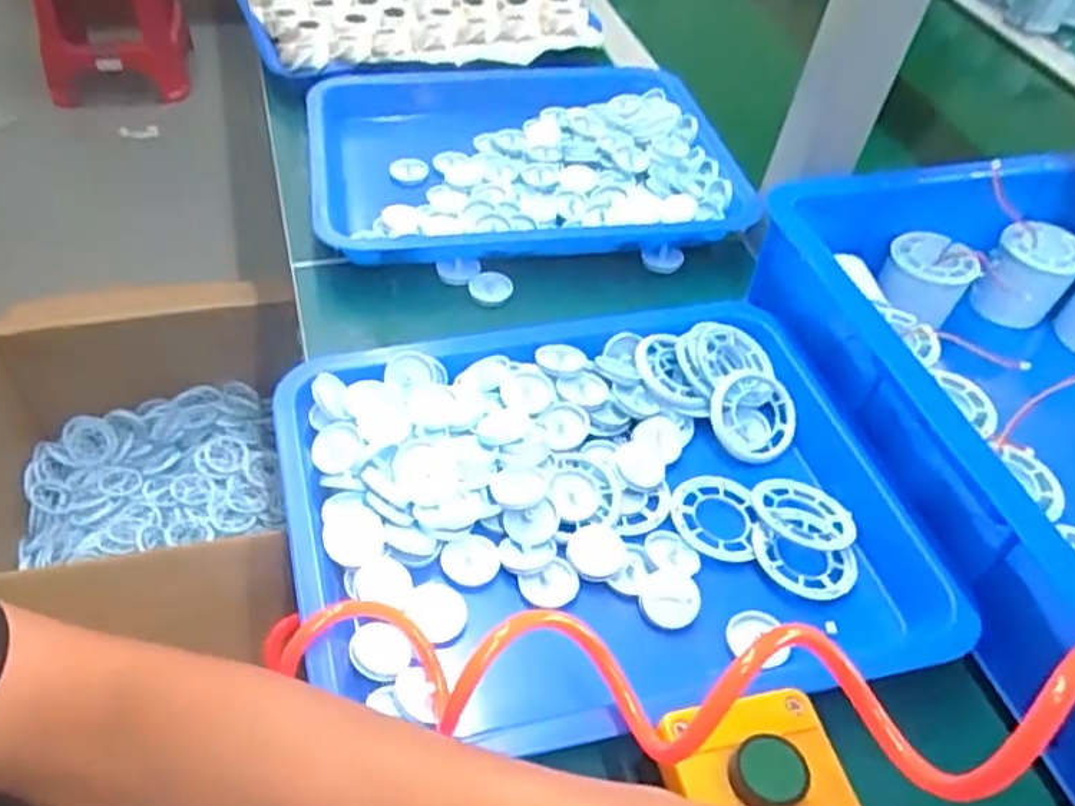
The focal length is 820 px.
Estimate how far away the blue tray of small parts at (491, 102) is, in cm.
69.2
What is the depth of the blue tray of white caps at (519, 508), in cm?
46.4
